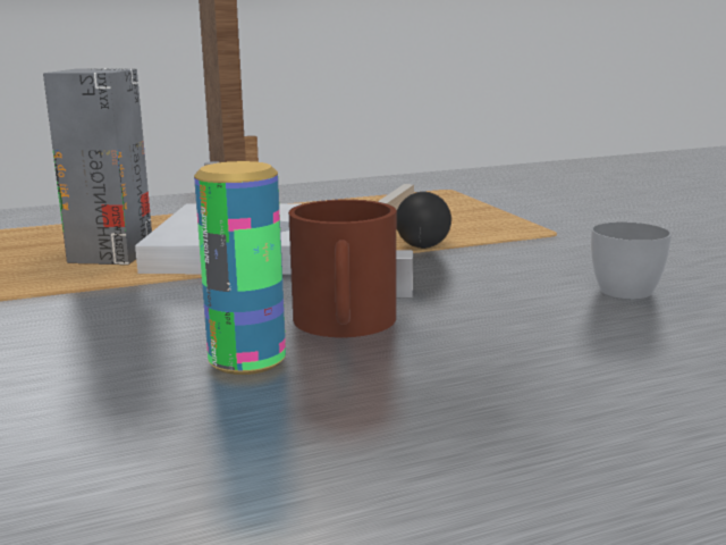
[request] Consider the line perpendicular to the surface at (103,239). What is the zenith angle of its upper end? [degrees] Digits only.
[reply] 90
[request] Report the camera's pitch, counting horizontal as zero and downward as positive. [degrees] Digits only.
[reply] 17
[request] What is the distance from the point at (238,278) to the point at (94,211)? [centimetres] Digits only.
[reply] 31.1
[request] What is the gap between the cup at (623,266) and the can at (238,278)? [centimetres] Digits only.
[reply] 27.6
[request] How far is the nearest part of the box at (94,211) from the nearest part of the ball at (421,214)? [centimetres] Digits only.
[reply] 24.8
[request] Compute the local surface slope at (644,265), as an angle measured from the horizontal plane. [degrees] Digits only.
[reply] 82
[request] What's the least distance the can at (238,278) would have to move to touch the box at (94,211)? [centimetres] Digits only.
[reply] 24.3
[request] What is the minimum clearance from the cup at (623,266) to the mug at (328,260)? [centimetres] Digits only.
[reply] 17.3
